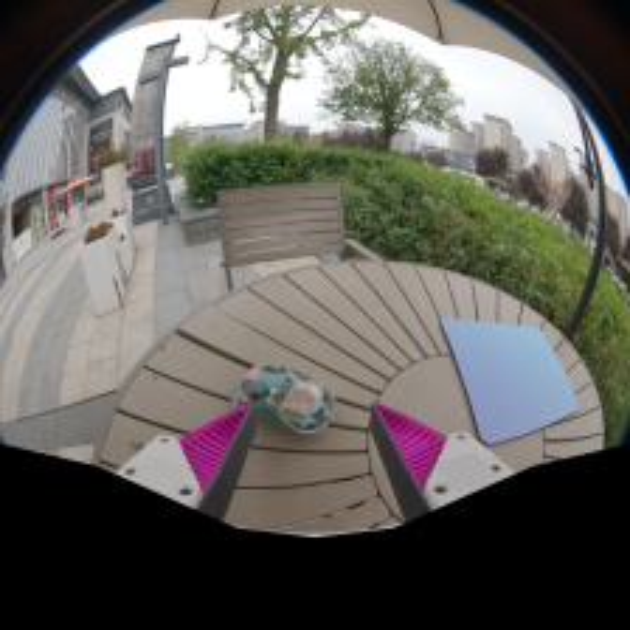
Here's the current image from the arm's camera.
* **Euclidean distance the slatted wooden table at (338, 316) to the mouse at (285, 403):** 6.9in.
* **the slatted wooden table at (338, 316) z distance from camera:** 13.8in.
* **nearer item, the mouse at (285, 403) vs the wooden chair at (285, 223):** The mouse.
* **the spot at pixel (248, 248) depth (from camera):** 33.3in.
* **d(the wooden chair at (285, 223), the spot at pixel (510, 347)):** 31.8in.
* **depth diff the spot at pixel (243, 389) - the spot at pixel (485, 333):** -3.8in.
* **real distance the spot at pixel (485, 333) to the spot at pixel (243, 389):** 13.9in.
